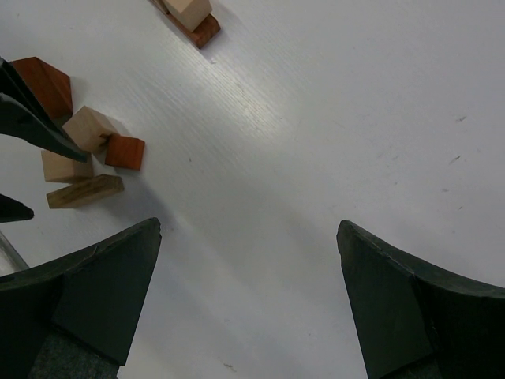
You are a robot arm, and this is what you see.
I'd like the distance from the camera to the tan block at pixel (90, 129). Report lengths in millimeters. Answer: 280
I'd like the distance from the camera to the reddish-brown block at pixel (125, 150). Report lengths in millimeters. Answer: 291
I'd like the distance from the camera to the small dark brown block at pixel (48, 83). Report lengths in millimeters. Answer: 295
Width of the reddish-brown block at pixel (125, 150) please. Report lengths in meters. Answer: 0.033
